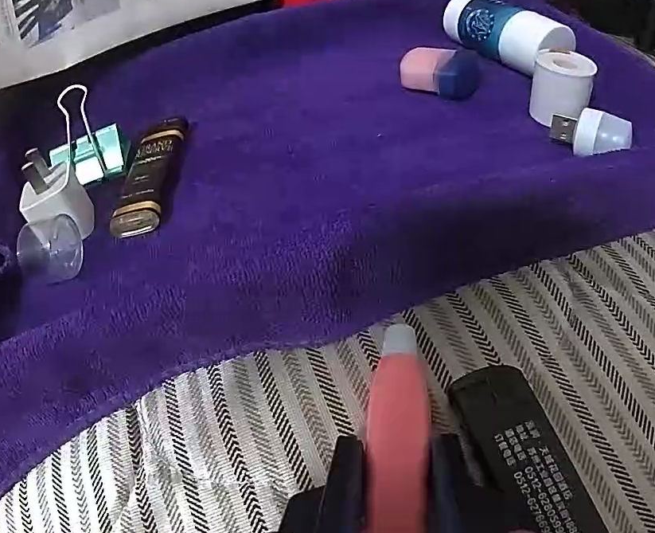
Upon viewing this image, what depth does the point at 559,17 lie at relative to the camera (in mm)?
233

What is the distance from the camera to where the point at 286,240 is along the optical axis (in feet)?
0.42

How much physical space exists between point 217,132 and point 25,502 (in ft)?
0.60

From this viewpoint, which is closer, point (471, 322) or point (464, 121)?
point (471, 322)

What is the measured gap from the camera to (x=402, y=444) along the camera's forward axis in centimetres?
11.2

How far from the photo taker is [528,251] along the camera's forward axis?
150 millimetres

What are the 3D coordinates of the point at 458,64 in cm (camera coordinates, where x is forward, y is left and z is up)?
(21.9, -6.0, 10.0)

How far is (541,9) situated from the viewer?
9.62 inches

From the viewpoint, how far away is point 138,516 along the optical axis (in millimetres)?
119

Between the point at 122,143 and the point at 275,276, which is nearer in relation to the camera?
the point at 275,276

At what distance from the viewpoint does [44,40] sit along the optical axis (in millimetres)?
222

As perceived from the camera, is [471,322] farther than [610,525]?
Yes

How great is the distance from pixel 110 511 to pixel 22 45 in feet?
0.79

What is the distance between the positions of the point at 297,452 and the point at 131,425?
0.06 meters

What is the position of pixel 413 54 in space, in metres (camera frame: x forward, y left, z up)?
(0.230, -0.040, 0.108)

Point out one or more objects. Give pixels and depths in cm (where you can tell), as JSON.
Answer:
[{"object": "green binder clip", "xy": [92, 147], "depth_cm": 22.2}, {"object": "white plug adapter", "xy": [57, 195], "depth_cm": 18.0}, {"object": "purple towel", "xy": [322, 189], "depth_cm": 19.3}, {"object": "white cap", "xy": [590, 131], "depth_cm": 17.0}, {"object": "clear cap", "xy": [51, 249]}, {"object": "white cylinder", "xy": [562, 85], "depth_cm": 18.7}]

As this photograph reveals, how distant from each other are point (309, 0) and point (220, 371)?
243mm

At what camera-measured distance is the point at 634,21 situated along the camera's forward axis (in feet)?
0.91
